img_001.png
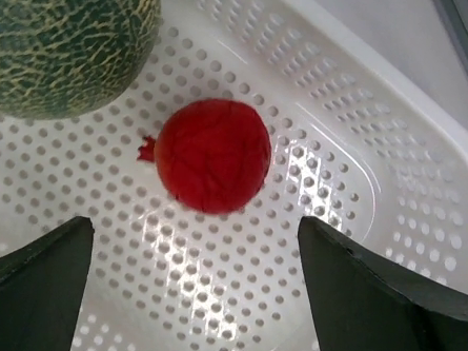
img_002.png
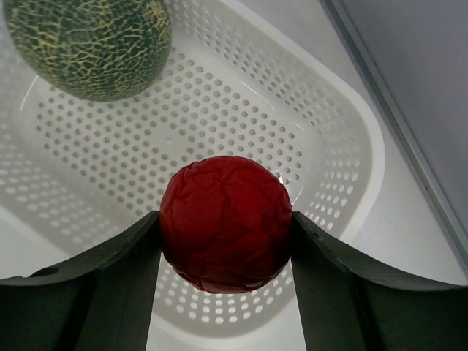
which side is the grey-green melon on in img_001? left
